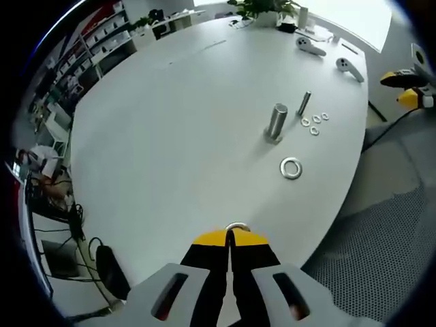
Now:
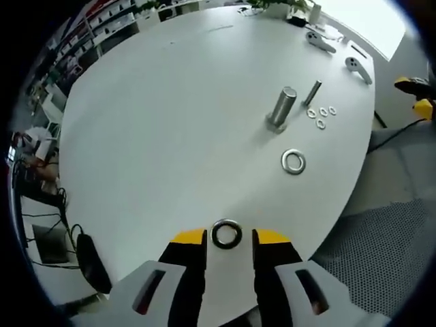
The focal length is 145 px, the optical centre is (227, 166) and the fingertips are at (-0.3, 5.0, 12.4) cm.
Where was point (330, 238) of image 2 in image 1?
[332, 236]
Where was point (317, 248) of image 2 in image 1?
[316, 247]
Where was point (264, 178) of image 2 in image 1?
[266, 186]
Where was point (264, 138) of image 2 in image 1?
[264, 150]
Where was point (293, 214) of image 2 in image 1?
[293, 215]
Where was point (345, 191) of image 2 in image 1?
[341, 190]
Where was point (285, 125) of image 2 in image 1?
[280, 137]
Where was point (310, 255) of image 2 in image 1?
[310, 254]
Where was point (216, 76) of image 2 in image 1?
[216, 95]
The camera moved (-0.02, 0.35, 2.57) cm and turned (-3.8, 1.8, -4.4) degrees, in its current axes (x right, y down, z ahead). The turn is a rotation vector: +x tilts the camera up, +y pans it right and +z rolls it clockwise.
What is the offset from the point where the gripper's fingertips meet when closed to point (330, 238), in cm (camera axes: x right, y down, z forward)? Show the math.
Same point in image 1: (332, 236)
Lens distortion: too large to triangulate
Estimated depth ~ 14.9 cm
Right of the camera ~ 14.9 cm
Down from the camera ~ 10.4 cm
Offset = (right, down, depth) - fingertips = (14.9, 10.4, 14.9) - (-0.3, 5.0, 12.4) = (15.2, 5.4, 2.5) cm
Between the fingers? no
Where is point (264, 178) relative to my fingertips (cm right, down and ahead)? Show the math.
Same point in image 1: (266, 186)
Lens distortion: small
Corrected for the turn = (266, 186) rotated by (3.8, -1.8, 4.4) degrees = (260, 179)
Shift in x = 260 - 264 = -4 px, too small to triangulate
Estimated depth ~ 17.4 cm
Right of the camera ~ 4.6 cm
Down from the camera ~ 1.5 cm
Offset = (right, down, depth) - fingertips = (4.6, 1.5, 17.4) - (-0.3, 5.0, 12.4) = (4.9, -3.5, 5.0) cm
Between the fingers? no
